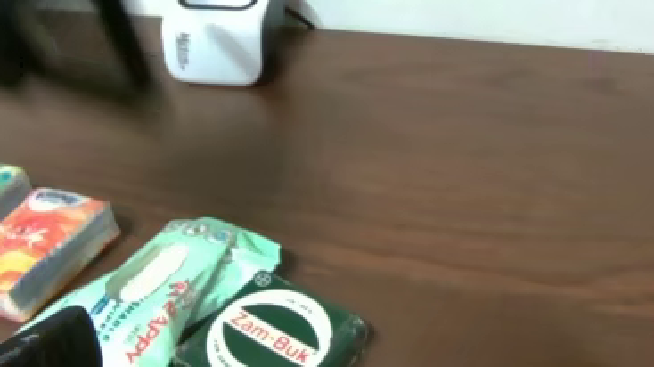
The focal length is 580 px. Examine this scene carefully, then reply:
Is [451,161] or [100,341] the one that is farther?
[451,161]

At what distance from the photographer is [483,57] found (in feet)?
1.769

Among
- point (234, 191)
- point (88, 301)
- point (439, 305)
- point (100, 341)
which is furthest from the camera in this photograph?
point (234, 191)

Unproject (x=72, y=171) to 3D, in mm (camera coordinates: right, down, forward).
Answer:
(-176, -9, 421)

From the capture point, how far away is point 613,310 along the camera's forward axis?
0.293 metres

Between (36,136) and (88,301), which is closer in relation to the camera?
(88,301)

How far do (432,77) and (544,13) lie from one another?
0.140 metres

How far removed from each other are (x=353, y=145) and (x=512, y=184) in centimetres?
11.9

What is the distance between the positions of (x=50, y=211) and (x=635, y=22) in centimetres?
51.2

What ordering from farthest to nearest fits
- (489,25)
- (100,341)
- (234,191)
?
(489,25) → (234,191) → (100,341)

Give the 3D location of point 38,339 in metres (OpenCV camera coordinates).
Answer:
(-0.038, 0.021, 0.083)

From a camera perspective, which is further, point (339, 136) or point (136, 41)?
point (339, 136)

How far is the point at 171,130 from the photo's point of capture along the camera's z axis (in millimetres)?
459

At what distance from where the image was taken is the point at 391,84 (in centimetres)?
50.3

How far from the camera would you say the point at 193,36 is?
487 mm

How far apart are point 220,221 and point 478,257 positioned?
0.490 ft

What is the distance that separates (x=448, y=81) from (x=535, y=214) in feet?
0.615

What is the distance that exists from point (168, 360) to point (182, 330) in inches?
0.65

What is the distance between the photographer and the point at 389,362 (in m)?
0.279

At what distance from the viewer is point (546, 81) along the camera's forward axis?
0.497 metres

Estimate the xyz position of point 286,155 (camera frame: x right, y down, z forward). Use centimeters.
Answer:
(-2.8, -2.1, 42.4)

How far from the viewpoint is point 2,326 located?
12.34 inches

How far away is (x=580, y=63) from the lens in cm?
52.1
